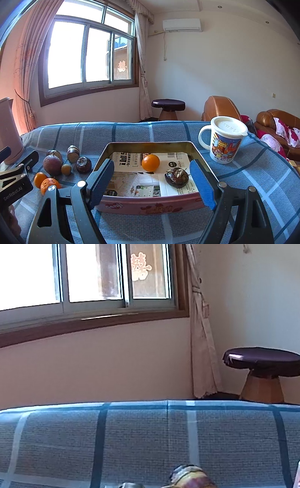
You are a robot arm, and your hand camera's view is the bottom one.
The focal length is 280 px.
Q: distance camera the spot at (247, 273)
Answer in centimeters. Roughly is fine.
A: ~230cm
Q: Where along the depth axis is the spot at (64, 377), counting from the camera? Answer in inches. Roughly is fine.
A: ~53in
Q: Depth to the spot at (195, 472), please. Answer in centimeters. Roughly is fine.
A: ~24cm
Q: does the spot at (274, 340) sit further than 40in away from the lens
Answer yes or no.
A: Yes
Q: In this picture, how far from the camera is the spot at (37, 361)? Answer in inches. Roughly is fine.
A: ~47in
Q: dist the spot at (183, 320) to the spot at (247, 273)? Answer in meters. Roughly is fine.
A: ~0.74m
